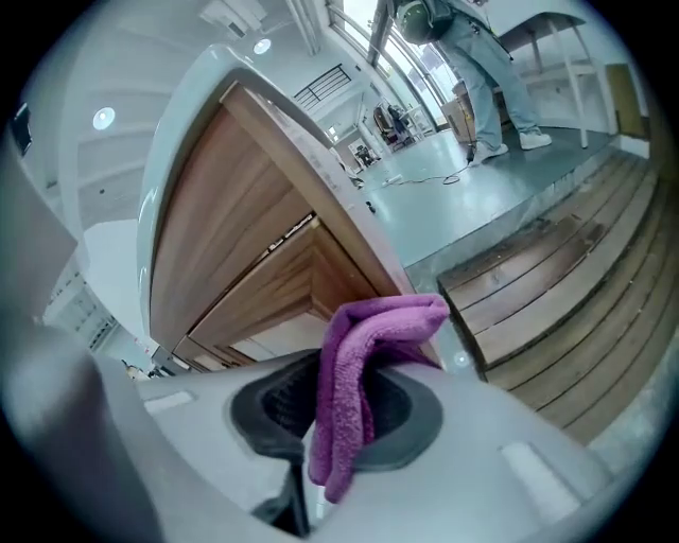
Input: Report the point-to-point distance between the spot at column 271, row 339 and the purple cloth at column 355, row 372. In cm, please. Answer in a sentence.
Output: A string stretched from the spot at column 271, row 339 to the purple cloth at column 355, row 372 would measure 12.0 centimeters.
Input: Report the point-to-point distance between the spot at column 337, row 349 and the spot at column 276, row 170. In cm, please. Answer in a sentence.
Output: A string stretched from the spot at column 337, row 349 to the spot at column 276, row 170 would measure 10.7 centimeters.
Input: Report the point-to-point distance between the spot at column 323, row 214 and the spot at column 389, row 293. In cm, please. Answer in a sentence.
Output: A string stretched from the spot at column 323, row 214 to the spot at column 389, row 293 would measure 6.7 centimeters.
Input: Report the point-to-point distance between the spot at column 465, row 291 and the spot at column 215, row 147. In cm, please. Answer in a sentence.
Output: A string stretched from the spot at column 465, row 291 to the spot at column 215, row 147 would measure 65.8 centimeters.
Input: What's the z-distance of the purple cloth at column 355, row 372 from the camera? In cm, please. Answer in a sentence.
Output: In camera coordinates, the purple cloth at column 355, row 372 has a depth of 8.6 centimeters.
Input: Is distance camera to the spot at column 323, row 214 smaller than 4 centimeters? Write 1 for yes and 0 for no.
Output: 0
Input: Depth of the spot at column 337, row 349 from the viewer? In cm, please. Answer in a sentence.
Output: From the viewpoint of this photo, the spot at column 337, row 349 is 9.3 centimeters away.
